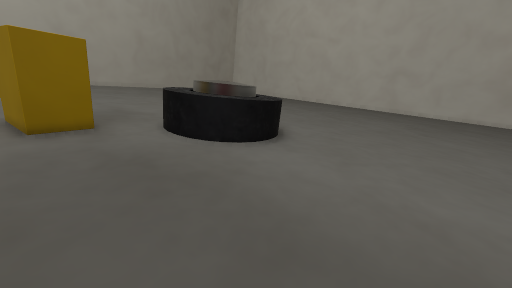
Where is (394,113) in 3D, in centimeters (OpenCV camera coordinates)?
(218.9, -48.2, 346.9)

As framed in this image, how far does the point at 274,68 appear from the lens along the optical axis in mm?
4521

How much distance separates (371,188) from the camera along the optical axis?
0.609m

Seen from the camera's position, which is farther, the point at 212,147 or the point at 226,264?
the point at 212,147

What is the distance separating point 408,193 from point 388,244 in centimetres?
28.7

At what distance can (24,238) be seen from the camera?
1.040 ft

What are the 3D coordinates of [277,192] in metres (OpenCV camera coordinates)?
(0.052, 0.117, 0.531)

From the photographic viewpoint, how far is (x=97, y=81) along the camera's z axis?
9.447 ft

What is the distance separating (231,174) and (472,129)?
117.02 inches

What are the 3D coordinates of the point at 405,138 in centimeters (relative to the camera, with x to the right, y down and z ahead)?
(96.6, -3.6, 141.8)

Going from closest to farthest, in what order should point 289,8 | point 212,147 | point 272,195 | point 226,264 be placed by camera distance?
point 226,264 < point 272,195 < point 212,147 < point 289,8

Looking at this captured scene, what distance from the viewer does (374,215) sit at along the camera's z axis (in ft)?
1.556

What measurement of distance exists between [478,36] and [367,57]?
130.7 centimetres

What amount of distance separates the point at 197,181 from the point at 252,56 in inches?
183.14

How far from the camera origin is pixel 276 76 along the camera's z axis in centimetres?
452.8

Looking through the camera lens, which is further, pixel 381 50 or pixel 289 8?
pixel 289 8

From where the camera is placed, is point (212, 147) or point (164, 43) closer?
point (212, 147)

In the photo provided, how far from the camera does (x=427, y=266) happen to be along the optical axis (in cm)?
34.5

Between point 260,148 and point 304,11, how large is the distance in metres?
4.064

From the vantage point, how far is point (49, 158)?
585 millimetres

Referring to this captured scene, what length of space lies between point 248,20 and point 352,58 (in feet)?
7.661

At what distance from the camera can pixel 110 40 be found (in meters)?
2.896

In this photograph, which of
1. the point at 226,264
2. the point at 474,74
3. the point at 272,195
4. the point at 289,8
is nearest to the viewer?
the point at 226,264
